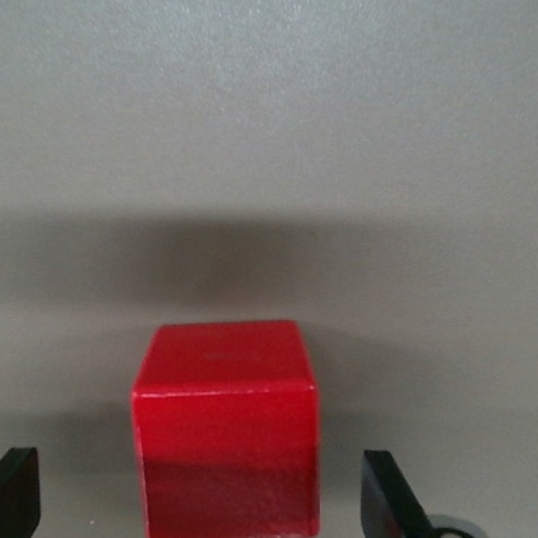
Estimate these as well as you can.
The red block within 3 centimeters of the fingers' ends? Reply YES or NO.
NO
